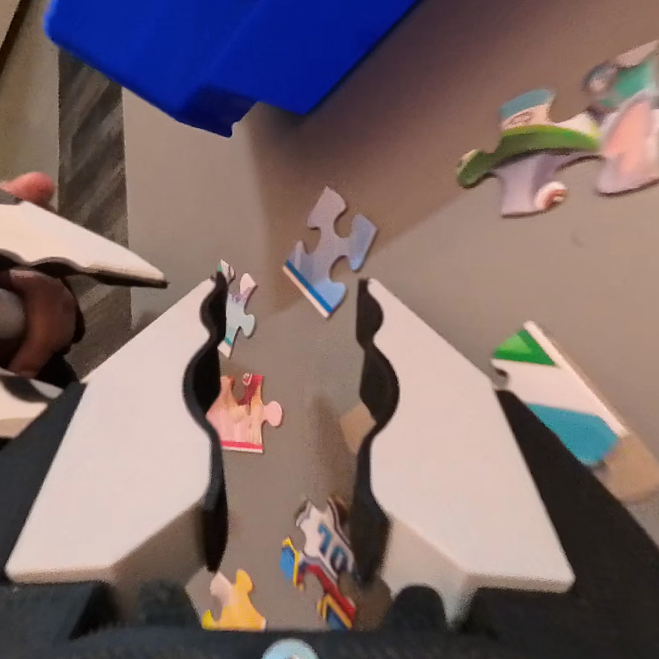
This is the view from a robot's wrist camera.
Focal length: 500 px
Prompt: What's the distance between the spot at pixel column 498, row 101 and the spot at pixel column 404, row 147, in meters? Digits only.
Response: 0.03

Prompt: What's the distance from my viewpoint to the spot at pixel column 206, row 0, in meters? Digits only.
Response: 0.14

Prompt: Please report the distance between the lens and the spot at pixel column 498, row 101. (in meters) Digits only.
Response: 0.15

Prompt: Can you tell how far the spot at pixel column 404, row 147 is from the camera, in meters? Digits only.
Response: 0.17

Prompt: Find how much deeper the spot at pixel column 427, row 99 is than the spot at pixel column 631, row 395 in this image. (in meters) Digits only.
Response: 0.05

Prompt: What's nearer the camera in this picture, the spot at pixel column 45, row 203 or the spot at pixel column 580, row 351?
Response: spot at pixel column 580, row 351

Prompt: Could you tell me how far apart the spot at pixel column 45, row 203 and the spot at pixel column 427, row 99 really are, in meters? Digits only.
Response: 0.17

